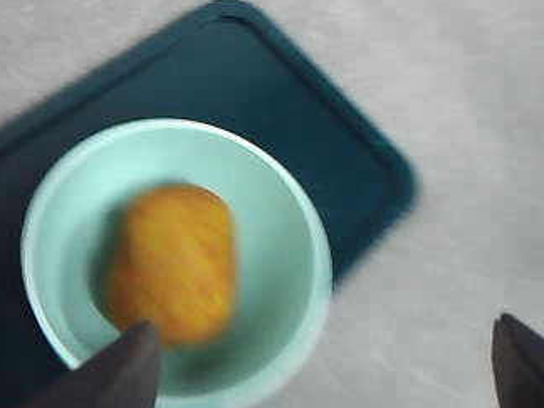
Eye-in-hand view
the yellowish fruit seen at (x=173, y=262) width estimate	5.5 centimetres.
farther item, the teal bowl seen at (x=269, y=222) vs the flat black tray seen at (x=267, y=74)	The flat black tray.
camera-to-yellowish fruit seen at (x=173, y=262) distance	32.0 centimetres.
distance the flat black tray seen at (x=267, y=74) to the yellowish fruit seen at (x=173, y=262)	15.0 centimetres.
